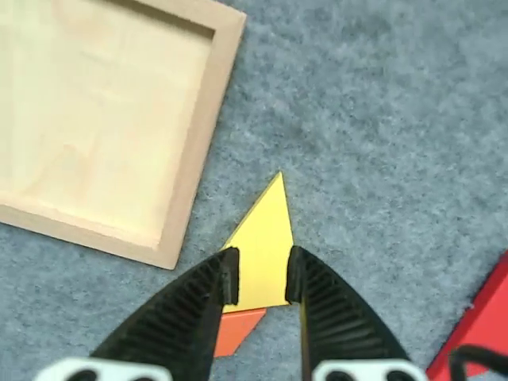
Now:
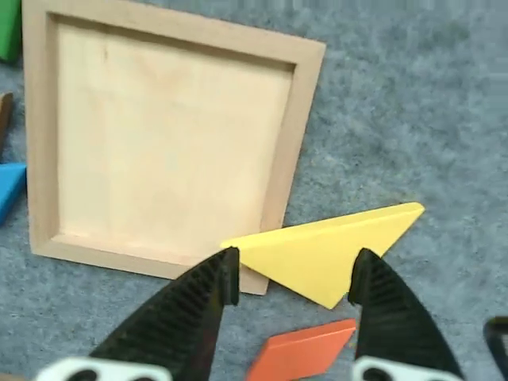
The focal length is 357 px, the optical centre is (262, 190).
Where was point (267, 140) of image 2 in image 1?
[186, 108]
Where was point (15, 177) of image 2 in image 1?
out of view
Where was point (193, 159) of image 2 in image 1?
[106, 119]
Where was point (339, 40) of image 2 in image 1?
[264, 13]
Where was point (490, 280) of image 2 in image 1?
[402, 277]
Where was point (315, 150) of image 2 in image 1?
[235, 125]
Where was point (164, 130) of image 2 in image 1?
[77, 84]
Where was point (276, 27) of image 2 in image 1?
out of view
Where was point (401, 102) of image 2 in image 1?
[323, 86]
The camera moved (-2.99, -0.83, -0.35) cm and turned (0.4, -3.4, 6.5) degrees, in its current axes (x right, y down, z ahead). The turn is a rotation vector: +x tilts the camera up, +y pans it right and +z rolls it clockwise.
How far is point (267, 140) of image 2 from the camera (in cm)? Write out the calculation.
In image 1: (186, 108)
Lens distortion: small
Without the rotation = (186, 108) rotated by (-0.4, 3.4, -6.5) degrees = (199, 119)
Shift in x = 199 - 267 = -68 px
Pixels from centre = 199 - 262 = -63 px
Depth = (focal length * move right - pixels from centre * move ahead) / shift = (357 * (-2.99) - (-63) * (-0.35)) / (-68) = (-1067.43 - 22.05) / (-68) = -1089.48 / (-68) = 16.0 cm
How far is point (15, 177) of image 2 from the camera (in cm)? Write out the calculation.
In image 1: out of view, so can't triangulate
Depth ≈ 16.5 cm
